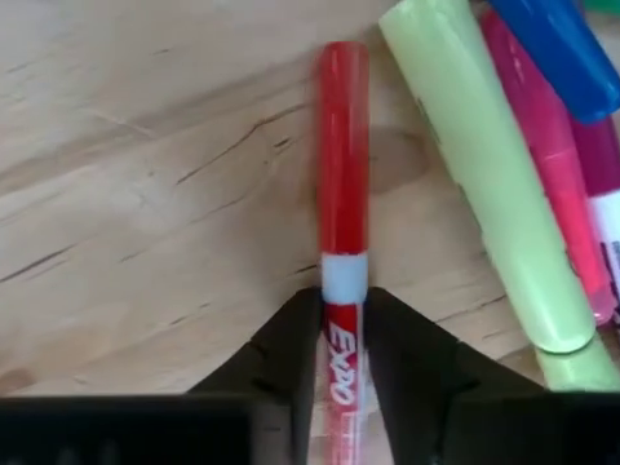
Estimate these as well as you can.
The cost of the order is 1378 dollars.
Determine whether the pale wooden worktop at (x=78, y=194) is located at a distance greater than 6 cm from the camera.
Yes
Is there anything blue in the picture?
Yes, there is a blue pen or marker near the top right.
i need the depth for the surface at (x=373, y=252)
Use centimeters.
8.7
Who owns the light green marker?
The photo doesn't show who owns it, so I can't tell.
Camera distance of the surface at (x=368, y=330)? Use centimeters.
9.2
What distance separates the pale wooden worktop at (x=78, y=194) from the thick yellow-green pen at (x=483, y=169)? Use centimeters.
7.7
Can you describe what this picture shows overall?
A dark gripper at the bottom of the view is around a red and white marker above a pale wooden surface. More pens and markers, in light green, pink, blue and other colours, lie together on the right. The wood has visible grain and dark streaks.
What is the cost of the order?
The order costs 1378 dollars.
